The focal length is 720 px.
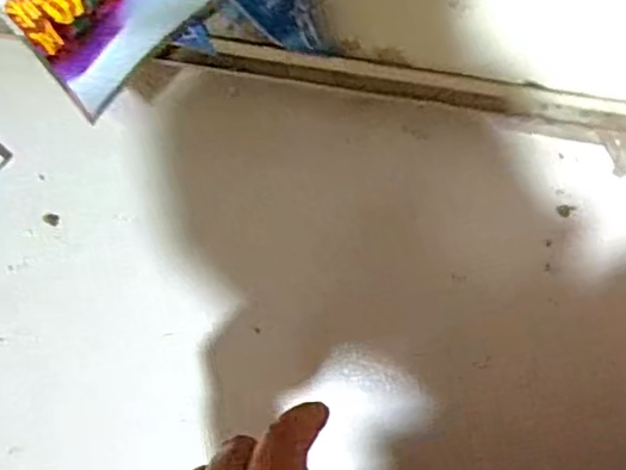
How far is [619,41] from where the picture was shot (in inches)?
14.83

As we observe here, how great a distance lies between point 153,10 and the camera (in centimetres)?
36.6

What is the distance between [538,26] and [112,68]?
0.21 metres

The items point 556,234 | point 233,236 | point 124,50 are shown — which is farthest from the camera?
point 233,236

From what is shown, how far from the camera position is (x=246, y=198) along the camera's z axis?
587 mm

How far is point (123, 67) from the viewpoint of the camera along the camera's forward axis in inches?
14.59

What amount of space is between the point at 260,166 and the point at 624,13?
30.4 centimetres

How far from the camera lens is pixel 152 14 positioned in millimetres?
366

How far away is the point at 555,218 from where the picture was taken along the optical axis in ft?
1.63

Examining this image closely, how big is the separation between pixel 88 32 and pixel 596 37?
0.26 meters

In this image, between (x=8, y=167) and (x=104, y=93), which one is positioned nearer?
(x=104, y=93)

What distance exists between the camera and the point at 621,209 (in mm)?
492

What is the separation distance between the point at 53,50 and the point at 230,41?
0.291ft

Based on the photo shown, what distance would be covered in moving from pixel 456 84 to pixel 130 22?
165 mm

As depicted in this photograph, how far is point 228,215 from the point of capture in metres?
0.58

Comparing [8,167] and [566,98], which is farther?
[8,167]

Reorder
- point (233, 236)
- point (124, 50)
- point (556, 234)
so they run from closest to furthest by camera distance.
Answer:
point (124, 50)
point (556, 234)
point (233, 236)

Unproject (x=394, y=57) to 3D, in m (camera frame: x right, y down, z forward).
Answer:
(0.042, -0.089, 0.378)

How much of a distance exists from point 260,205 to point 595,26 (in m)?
0.30

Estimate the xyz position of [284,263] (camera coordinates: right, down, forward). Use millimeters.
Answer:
(-23, 24, 599)

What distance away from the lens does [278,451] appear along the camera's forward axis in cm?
27.1

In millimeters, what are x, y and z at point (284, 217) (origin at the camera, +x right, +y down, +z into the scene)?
(-23, -13, 602)
